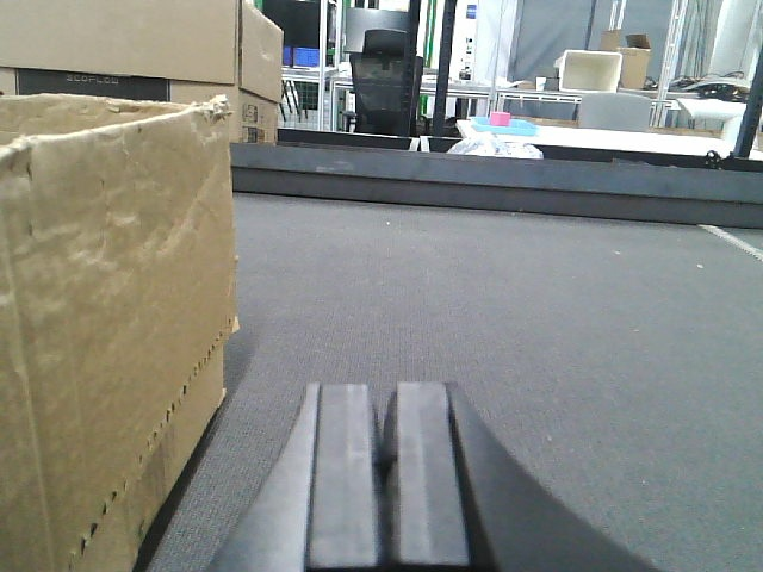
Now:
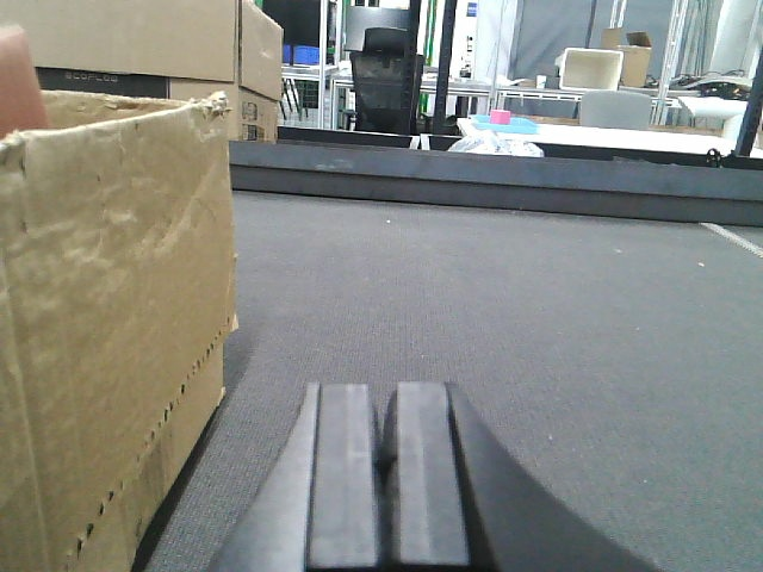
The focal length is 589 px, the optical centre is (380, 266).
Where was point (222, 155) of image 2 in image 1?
[223, 158]
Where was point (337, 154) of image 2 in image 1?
[337, 156]
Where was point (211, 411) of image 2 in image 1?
[212, 412]
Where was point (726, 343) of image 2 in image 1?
[724, 345]
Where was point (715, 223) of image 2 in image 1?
[714, 225]
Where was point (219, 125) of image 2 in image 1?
[221, 128]
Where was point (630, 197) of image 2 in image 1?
[629, 198]
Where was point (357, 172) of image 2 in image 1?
[356, 174]
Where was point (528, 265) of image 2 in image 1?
[528, 266]
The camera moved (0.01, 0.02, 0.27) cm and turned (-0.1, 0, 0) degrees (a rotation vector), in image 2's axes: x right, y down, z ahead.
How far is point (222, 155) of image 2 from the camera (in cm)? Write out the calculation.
Same point in image 1: (223, 158)
Lens distortion: small
Corrected for the turn = (223, 158) rotated by (0.1, 0, 0) degrees = (223, 157)
Parallax in y = 157 − 155 = 2 px, too small to triangulate
Depth by eye ≈ 34.4 cm
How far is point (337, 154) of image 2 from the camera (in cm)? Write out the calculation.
Same point in image 1: (337, 156)
Lens distortion: small
Corrected for the turn = (337, 156) rotated by (0.1, 0, 0) degrees = (337, 155)
Parallax in y = 155 − 154 = 1 px, too small to triangulate
Depth by eye ≈ 102.5 cm
